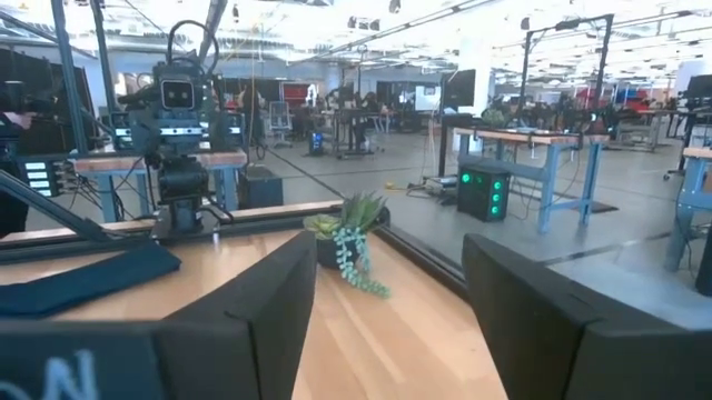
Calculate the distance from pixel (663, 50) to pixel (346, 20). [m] The distance is about 4.11 m.
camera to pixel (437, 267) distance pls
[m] Roughly 0.57 m from the viewpoint.
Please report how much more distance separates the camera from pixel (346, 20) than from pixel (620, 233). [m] It's 1.98 m deeper.
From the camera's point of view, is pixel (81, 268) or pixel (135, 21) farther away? That would be pixel (135, 21).
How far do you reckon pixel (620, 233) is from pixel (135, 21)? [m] approx 5.68 m
